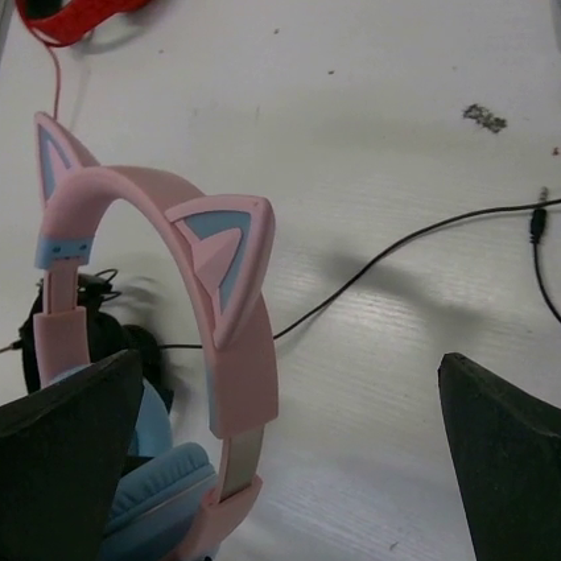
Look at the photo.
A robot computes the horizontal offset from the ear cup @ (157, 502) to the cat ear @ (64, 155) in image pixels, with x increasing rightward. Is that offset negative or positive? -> negative
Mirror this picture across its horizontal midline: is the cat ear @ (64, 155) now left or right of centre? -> left
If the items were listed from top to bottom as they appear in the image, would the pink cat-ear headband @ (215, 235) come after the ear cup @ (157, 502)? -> no
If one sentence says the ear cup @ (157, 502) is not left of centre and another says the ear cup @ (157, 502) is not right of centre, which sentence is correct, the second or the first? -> the second
